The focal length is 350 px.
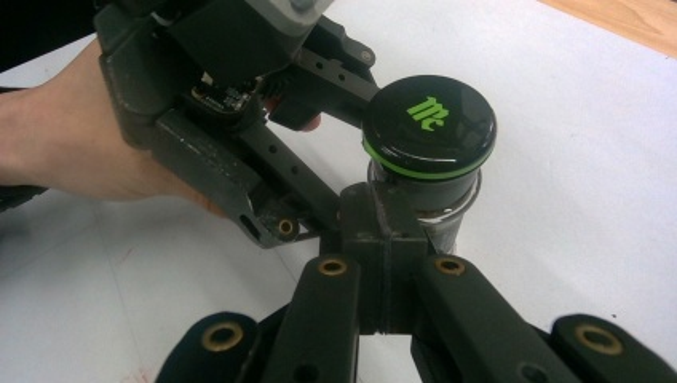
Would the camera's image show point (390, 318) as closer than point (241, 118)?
Yes

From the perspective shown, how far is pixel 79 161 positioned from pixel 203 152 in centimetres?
7.5

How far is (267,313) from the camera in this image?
18.9 centimetres

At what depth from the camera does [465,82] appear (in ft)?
0.85

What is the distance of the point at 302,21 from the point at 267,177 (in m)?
0.06

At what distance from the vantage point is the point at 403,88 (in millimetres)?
112

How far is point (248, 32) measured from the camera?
0.237ft

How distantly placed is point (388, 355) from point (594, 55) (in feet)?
0.85

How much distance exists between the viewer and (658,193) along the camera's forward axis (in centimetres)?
19.3

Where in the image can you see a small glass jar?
(430, 122)

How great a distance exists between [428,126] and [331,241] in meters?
0.04

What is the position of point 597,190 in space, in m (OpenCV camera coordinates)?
(0.150, 0.000, 0.199)

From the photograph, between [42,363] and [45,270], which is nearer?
[42,363]

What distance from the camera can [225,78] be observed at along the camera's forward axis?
0.09 meters

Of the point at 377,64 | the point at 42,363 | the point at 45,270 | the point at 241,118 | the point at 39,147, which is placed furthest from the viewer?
the point at 377,64

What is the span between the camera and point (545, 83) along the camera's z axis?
0.809 ft

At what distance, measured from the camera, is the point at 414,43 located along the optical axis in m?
0.29

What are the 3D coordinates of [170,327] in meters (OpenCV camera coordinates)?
(-0.093, 0.076, 0.192)
